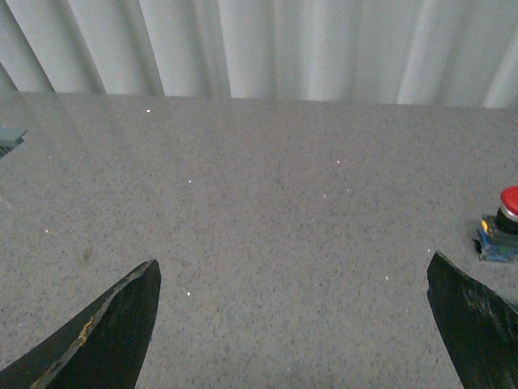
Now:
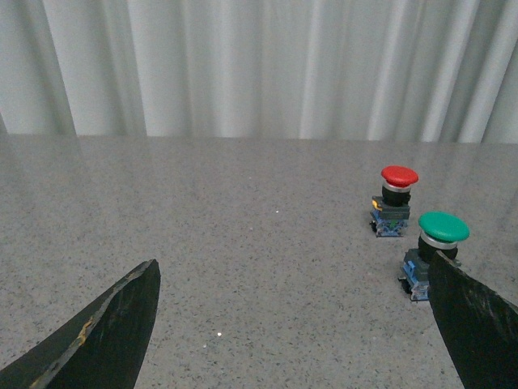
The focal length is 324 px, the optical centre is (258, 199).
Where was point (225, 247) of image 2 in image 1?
[310, 256]
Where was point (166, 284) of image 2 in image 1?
[253, 295]
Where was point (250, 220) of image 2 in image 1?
[336, 221]
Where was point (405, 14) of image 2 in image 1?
out of view
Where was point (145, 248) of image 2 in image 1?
[233, 248]
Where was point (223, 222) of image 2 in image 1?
[309, 222]
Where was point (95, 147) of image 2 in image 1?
[183, 115]
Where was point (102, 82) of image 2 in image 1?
[187, 44]
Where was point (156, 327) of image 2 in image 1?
[245, 342]
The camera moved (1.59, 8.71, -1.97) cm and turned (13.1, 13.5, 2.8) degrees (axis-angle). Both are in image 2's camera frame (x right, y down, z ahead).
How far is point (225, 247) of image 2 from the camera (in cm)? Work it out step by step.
Same point in image 1: (310, 256)
Lens distortion: small
Corrected for the turn = (310, 256) rotated by (-13.1, -13.5, -2.8) degrees = (239, 335)
Parallax in y = 335 - 247 = 88 px
Pixels from centre = 335 - 199 = 136 px
Depth = (focal length * move down - pixels from centre * move ahead) / parallax = (324 * 8.71 - 136 * (-1.97)) / 88 = (2822.04 - (-267.92)) / 88 = 3089.96 / 88 = 35.1 cm
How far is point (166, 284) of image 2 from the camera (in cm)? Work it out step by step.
Same point in image 1: (253, 295)
Lens distortion: small
Corrected for the turn = (253, 295) rotated by (-13.1, -13.5, -2.8) degrees = (177, 390)
Parallax in y = 390 - 284 = 106 px
Pixels from centre = 390 - 199 = 191 px
Depth = (focal length * move down - pixels from centre * move ahead) / parallax = (324 * 8.71 - 191 * (-1.97)) / 106 = (2822.04 - (-376.27)) / 106 = 3198.31 / 106 = 30.2 cm
